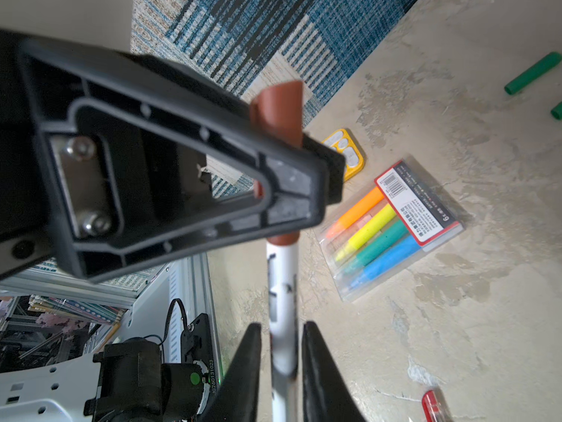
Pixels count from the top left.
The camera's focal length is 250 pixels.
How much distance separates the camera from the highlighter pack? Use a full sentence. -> From the lens, the highlighter pack is about 272 mm away.
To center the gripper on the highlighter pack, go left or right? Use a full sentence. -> Compared with the jaws, the highlighter pack is off to the right.
